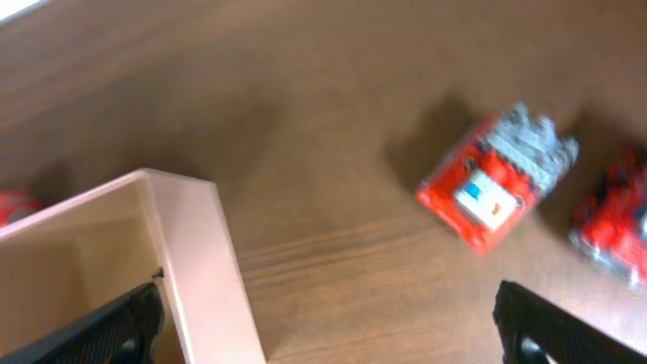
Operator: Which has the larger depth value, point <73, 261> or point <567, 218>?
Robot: point <73, 261>
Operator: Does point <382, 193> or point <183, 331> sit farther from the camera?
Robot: point <382, 193>
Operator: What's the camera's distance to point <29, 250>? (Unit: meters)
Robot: 0.314
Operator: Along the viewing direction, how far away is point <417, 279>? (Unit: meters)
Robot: 0.290
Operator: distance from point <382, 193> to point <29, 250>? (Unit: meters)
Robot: 0.343
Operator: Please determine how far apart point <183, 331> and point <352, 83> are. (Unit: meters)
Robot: 0.254
